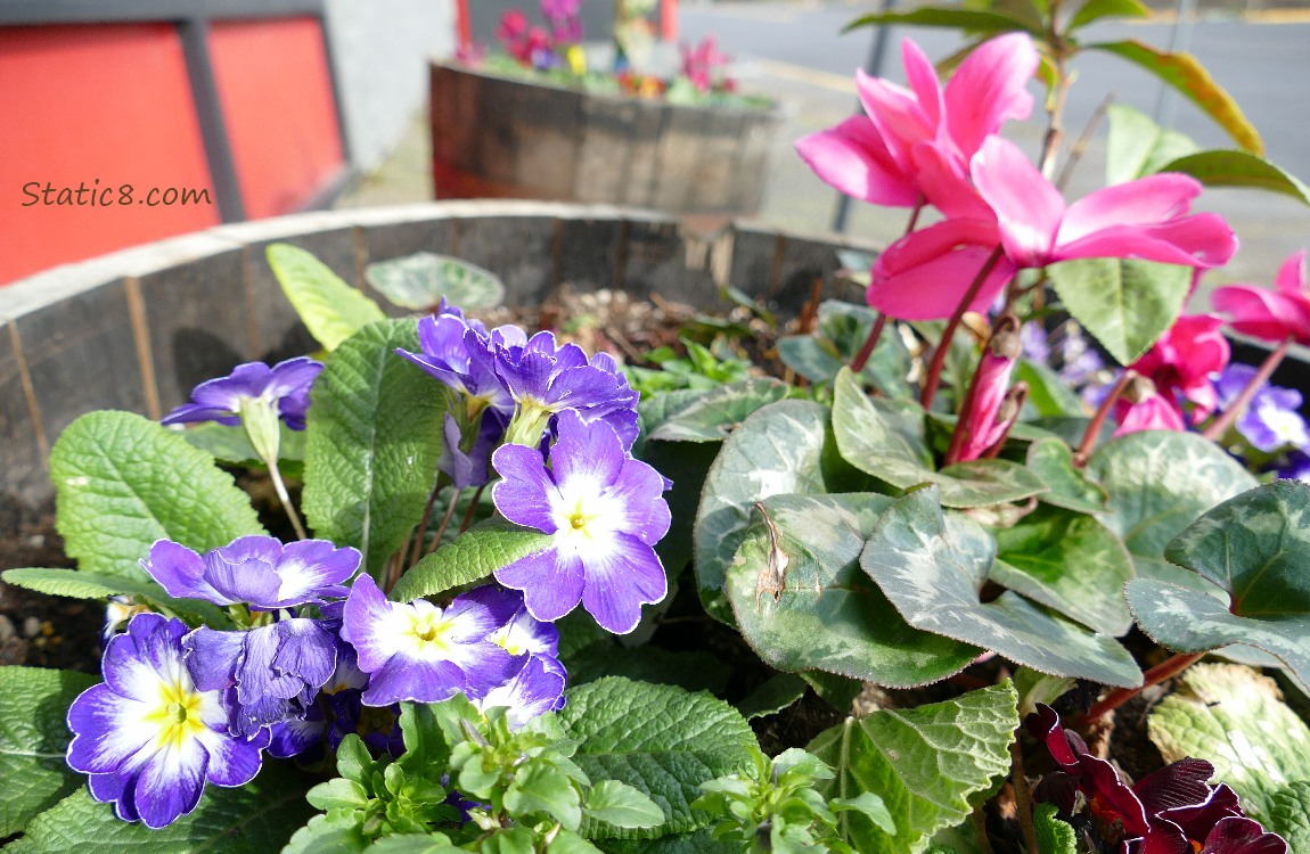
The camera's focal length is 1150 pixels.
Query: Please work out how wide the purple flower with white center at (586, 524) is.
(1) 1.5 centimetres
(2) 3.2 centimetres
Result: (2) 3.2 centimetres
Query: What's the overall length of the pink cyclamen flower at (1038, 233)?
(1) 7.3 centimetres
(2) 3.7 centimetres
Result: (1) 7.3 centimetres
